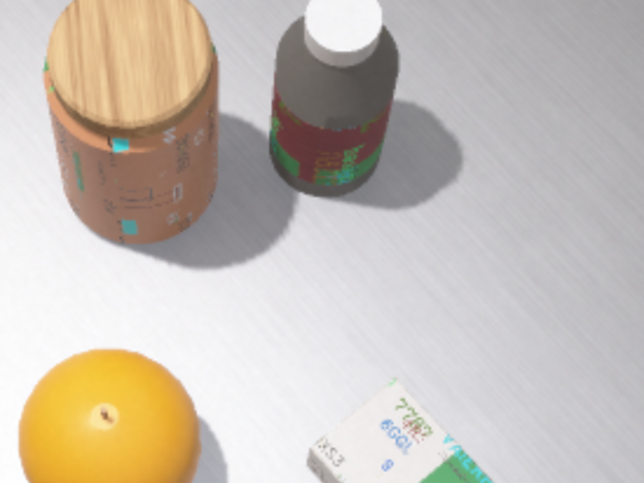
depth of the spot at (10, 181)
Roughly 85 cm

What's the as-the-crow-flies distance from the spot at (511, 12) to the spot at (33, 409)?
Roughly 30 cm

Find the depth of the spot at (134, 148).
Roughly 74 cm

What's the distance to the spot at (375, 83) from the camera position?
Roughly 77 cm

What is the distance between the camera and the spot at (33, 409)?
Roughly 75 cm

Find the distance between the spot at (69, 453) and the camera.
Roughly 73 cm

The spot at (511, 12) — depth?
Roughly 89 cm

